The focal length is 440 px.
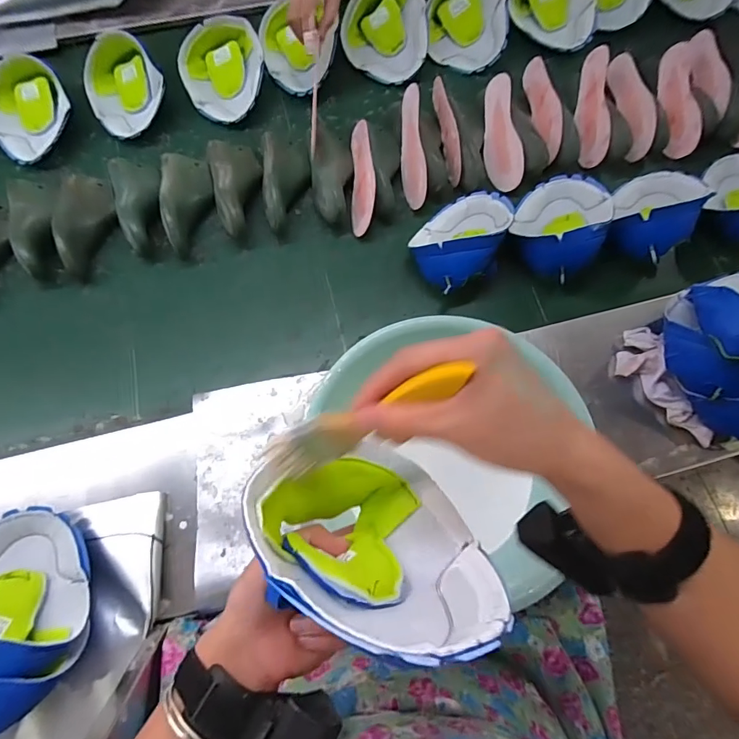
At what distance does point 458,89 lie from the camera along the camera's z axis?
817mm

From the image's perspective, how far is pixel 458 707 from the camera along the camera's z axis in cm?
34.7

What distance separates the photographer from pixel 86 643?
0.482 meters

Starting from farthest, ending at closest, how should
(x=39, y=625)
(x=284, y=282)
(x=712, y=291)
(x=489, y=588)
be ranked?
1. (x=284, y=282)
2. (x=712, y=291)
3. (x=39, y=625)
4. (x=489, y=588)

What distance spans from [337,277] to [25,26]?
80.1 cm

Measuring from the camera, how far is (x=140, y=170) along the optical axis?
2.351ft

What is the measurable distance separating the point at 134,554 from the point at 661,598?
1.707ft

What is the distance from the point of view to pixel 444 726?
28.3 cm

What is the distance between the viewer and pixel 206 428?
0.587 meters

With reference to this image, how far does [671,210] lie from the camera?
2.073 feet

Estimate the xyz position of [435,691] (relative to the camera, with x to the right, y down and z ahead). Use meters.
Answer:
(0.055, 0.267, 0.365)

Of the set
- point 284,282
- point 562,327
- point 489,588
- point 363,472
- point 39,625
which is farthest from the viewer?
point 284,282

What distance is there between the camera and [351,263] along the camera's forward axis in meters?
0.699

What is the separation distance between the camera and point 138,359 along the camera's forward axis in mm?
643

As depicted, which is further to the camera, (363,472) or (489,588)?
(363,472)

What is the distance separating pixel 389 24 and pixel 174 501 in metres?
0.898

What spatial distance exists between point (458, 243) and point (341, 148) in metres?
0.288

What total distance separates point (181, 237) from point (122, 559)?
1.501 ft

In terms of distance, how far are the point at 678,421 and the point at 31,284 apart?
975mm

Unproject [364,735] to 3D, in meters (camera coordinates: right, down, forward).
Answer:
(-0.003, 0.219, 0.263)

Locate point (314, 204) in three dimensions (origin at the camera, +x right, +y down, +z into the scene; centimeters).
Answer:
(-9.2, -27.6, 73.7)

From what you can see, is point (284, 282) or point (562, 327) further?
point (284, 282)
